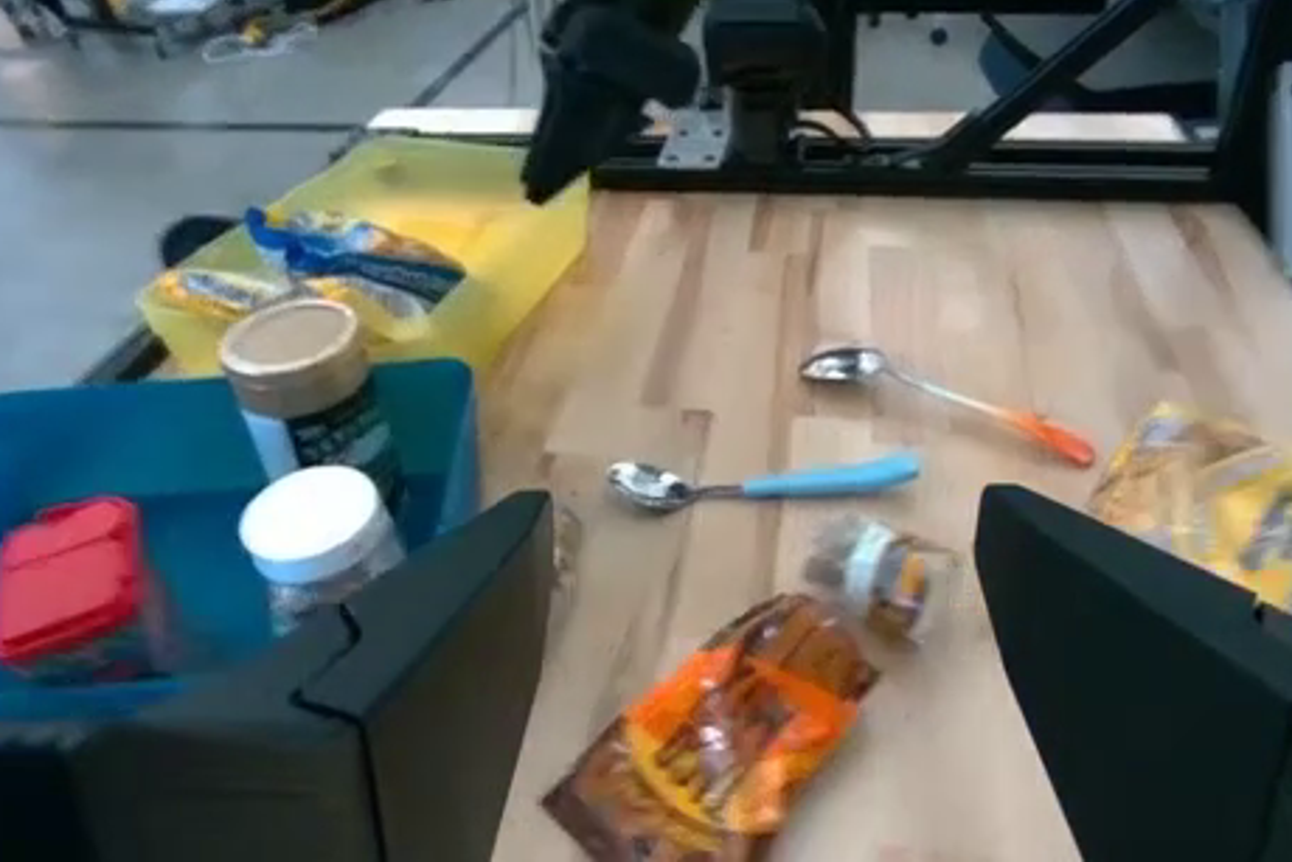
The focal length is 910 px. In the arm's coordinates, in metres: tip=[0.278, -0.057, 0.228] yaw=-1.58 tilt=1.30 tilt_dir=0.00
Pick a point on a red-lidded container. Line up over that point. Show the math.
Red-lidded container: pixel (74, 607)
Going straight down, the gripper lands: below the picture
Gap right in the picture ≈ -0.230 m
Gap up in the picture ≈ 0.128 m
Picture right, in the arm's axes = (cos(yaw), sin(yaw)) = (cos(-1.58), sin(-1.58)) = (-0.009, -1.000)
Picture up, in the arm's axes = (-sin(yaw), cos(yaw)) = (1.000, -0.009)
Move = gap right × picture right + gap up × picture up = -0.230 × (-0.009, -1.000) + 0.128 × (1.000, -0.009) = (0.130, 0.229) m
Goal = tip + move = (0.278, -0.057) + (0.130, 0.229) = (0.408, 0.172) m
Length of the move = √(0.130² + 0.229²) = 0.263 m
Lined up before the move (within 0.02 m)? 0.263 ≥ 0.02, so no
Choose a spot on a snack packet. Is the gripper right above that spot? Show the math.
Snack packet: pixel (681, 787)
Going straight down, the gripper lands: below the picture
Gap right in the picture ≈ -0.022 m
Gap up in the picture ≈ 0.100 m
Picture right, in the arm's axes = (cos(yaw), sin(yaw)) = (cos(-1.58), sin(-1.58)) = (-0.009, -1.000)
Picture up, in the arm's axes = (-sin(yaw), cos(yaw)) = (1.000, -0.009)
Move = gap right × picture right + gap up × picture up = -0.022 × (-0.009, -1.000) + 0.100 × (1.000, -0.009) = (0.100, 0.021) m
Goal = tip + move = (0.278, -0.057) + (0.100, 0.021) = (0.378, -0.036) m
Length of the move = √(0.100² + 0.021²) = 0.102 m
Lined up (within 0.02 m)? 0.102 ≥ 0.02, so no
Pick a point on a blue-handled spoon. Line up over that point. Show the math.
Blue-handled spoon: pixel (650, 487)
Going straight down, the gripper lands: below the picture
Gap right in the picture ≈ -0.038 m
Gap up in the picture ≈ 0.257 m
Picture right, in the arm's axes = (cos(yaw), sin(yaw)) = (cos(-1.58), sin(-1.58)) = (-0.009, -1.000)
Picture up, in the arm's axes = (-sin(yaw), cos(yaw)) = (1.000, -0.009)
Move = gap right × picture right + gap up × picture up = -0.038 × (-0.009, -1.000) + 0.257 × (1.000, -0.009) = (0.257, 0.036) m
Goal = tip + move = (0.278, -0.057) + (0.257, 0.036) = (0.535, -0.021) m
Length of the move = √(0.257² + 0.036²) = 0.260 m
Lined up before the move (within 0.02 m)? 0.260 ≥ 0.02, so no
